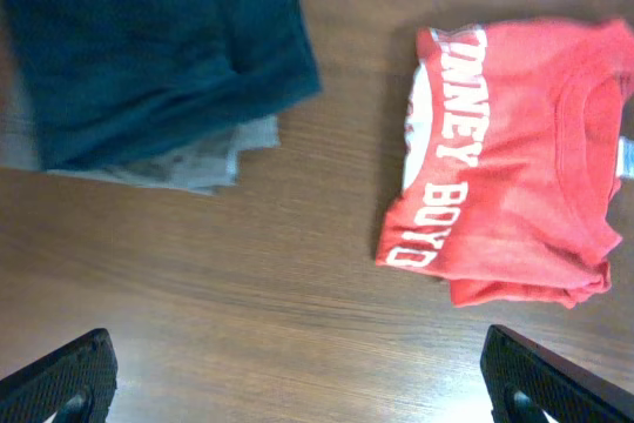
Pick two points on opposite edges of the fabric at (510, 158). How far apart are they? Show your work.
Actual size ≈ 18.7 cm
Opposite edges: (408, 142), (614, 175)
Apparent size = √((614 - 408)² + (175 - 142)²) = 209 px
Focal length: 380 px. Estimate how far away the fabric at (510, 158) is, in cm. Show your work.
Depth = focal length × actual size / apparent size = 380 × 18.7 / 209 = 34.0 cm
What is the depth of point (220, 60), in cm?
34.0
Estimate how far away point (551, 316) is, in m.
0.386
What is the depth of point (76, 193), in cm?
41.5
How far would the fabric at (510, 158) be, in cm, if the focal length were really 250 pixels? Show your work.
Depth = focal length × actual size / apparent size = 250 × 18.7 / 209 = 22.4 cm
